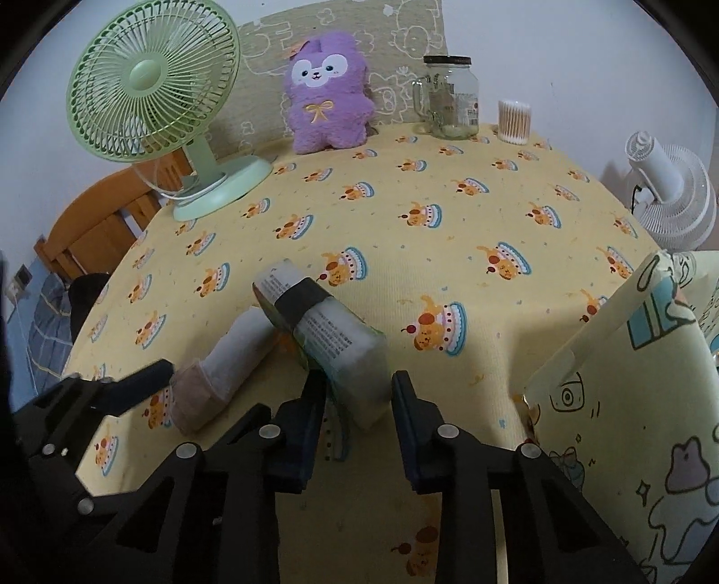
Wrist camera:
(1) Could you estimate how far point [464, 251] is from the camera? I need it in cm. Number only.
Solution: 18.7
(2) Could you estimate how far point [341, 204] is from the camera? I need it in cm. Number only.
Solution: 25.6
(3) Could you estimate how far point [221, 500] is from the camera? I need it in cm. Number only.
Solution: 6.1
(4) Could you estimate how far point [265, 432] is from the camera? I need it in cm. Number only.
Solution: 7.6
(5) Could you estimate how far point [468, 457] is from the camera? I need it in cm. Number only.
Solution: 6.5
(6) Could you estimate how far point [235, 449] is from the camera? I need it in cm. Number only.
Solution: 6.9
